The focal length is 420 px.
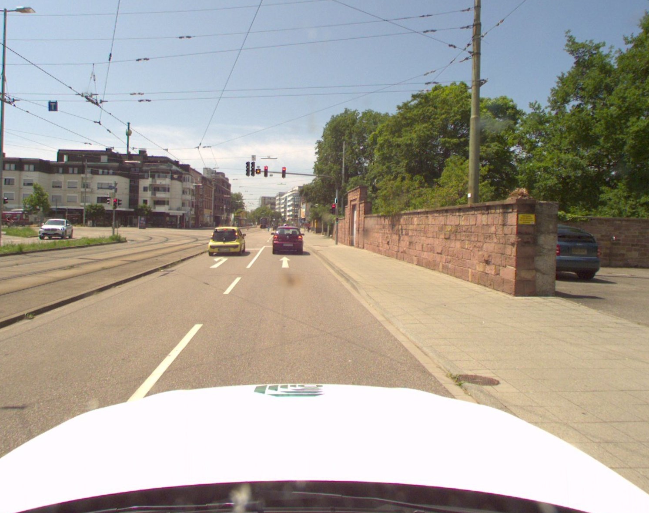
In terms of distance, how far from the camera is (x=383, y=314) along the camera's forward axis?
24.2ft

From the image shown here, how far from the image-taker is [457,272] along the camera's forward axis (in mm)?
11906

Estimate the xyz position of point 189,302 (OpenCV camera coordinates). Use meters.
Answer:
(-2.78, 0.91, 8.48)

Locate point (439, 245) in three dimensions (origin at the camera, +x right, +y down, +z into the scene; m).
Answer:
(3.40, -0.38, 13.10)

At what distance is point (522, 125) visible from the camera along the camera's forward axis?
32.9 meters

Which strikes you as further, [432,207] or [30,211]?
[30,211]

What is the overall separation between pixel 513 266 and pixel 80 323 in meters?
8.24

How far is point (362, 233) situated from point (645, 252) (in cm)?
1281

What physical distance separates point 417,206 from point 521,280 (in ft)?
25.8

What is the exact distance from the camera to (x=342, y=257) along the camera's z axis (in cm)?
1814

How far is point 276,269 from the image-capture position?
582 inches

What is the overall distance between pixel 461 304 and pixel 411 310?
3.99ft

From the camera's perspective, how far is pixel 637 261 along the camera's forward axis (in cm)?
1751

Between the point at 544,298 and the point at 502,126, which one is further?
the point at 502,126

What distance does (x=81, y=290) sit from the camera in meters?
8.99

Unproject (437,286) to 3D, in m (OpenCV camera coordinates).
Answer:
(2.54, 0.66, 10.09)

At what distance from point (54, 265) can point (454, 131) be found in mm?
26186

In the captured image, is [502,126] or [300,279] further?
[502,126]

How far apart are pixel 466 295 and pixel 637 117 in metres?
21.1

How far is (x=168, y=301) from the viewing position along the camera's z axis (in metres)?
8.41

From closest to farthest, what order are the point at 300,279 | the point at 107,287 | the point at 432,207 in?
the point at 107,287 → the point at 300,279 → the point at 432,207

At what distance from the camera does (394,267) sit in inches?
561

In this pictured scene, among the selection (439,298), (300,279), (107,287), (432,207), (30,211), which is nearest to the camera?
(439,298)
